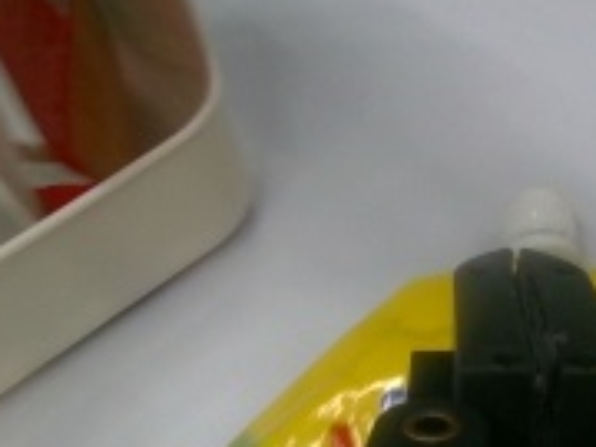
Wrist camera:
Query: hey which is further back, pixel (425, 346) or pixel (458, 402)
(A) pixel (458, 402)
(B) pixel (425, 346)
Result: B
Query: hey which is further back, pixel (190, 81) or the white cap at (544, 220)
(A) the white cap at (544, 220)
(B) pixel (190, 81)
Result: B
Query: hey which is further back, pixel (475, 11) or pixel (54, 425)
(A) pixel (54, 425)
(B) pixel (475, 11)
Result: B
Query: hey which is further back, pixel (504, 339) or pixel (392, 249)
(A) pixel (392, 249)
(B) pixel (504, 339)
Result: A
